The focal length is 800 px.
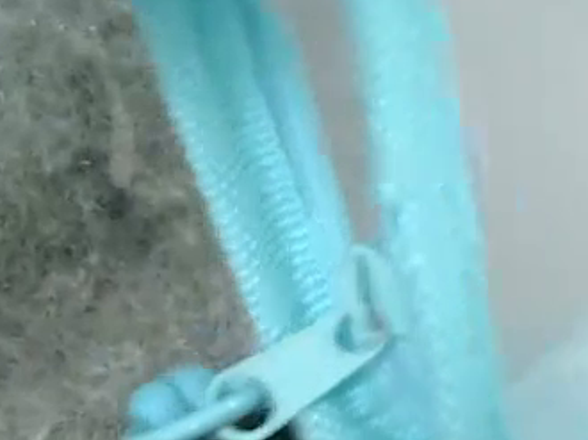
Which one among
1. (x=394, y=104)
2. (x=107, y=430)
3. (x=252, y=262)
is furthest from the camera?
(x=107, y=430)

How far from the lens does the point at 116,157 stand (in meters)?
0.19

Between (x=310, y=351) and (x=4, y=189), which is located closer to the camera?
(x=310, y=351)

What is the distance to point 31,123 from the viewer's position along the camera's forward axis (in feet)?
0.62

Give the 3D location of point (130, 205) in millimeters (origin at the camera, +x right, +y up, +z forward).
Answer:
(-36, 3, 191)

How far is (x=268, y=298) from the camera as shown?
0.11 meters

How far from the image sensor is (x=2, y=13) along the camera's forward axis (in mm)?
193

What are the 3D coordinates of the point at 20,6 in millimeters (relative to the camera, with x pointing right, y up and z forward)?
(-59, 47, 193)

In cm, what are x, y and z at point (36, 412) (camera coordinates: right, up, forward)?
(-5.5, -4.2, 18.3)

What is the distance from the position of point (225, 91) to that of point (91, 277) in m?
0.09

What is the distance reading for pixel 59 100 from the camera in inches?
7.55

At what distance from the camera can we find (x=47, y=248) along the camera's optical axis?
188mm

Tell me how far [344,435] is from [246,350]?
83 millimetres

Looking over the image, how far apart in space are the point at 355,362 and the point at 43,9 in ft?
0.41

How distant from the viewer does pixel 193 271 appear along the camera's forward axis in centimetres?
19.0

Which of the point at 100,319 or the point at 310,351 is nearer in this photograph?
the point at 310,351

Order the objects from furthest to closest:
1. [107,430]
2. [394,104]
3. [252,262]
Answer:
1. [107,430]
2. [252,262]
3. [394,104]

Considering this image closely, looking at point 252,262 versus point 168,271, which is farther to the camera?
point 168,271

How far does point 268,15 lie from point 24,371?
11.0 cm

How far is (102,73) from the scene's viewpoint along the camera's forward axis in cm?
19.3

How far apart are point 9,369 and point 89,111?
5.9 cm

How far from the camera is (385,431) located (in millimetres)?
108

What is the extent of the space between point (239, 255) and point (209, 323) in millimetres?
80
